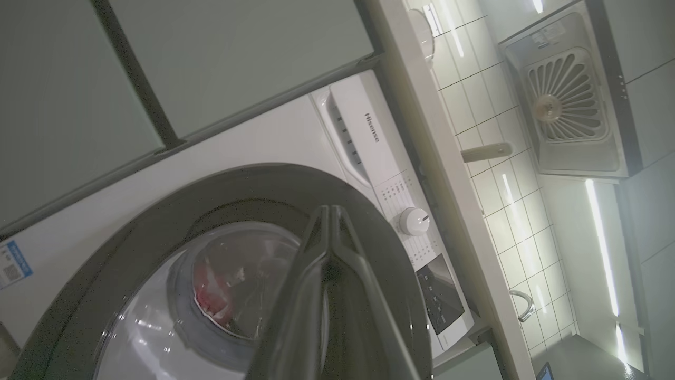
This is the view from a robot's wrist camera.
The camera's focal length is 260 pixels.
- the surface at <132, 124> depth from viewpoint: 42 cm
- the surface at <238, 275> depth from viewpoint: 50 cm
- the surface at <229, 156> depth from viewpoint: 43 cm
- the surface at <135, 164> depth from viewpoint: 43 cm
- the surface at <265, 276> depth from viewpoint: 49 cm
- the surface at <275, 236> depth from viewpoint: 49 cm
